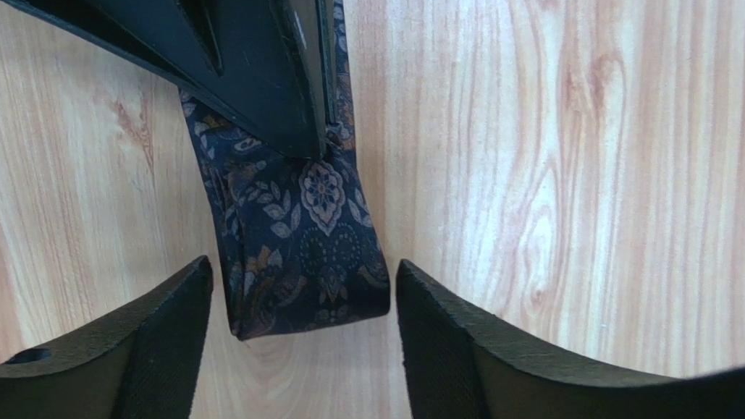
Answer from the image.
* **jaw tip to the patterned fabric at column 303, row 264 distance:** 15 mm.
